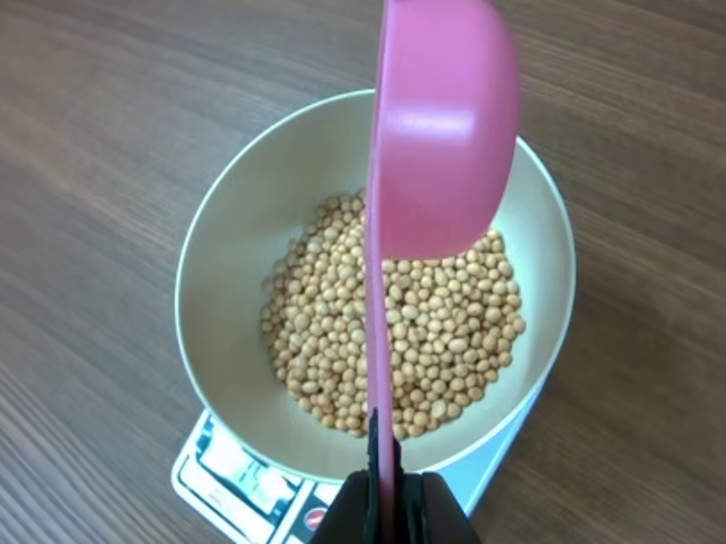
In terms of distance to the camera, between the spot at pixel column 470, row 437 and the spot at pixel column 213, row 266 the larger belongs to the spot at pixel column 213, row 266.
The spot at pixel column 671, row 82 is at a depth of three hundred twenty-eight millimetres.
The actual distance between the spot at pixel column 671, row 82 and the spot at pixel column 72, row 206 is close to four hundred ten millimetres.
